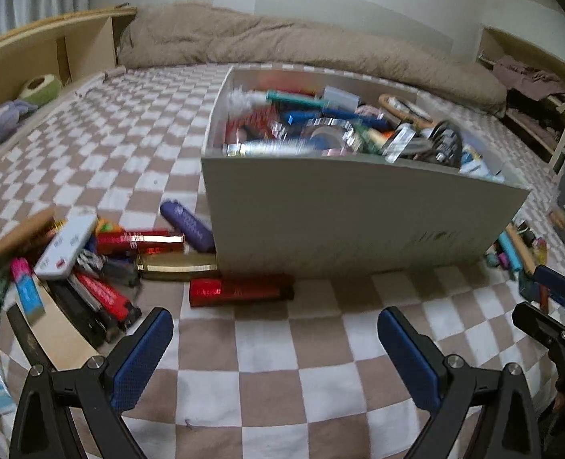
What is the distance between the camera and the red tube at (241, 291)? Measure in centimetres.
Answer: I'd estimate 17.3 centimeters.
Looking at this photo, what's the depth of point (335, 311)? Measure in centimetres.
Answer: About 17.5 centimeters from the camera.
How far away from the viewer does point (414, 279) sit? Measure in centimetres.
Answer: About 20.3 centimeters.
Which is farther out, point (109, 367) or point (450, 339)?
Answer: Point (450, 339) is more distant.
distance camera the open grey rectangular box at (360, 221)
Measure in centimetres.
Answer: About 15.3 centimeters from the camera.
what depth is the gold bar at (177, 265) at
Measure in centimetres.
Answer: Around 17.9 centimeters.
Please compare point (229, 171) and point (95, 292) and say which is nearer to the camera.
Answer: Point (229, 171).
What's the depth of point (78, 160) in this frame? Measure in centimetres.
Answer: I'd say 26.6 centimeters.
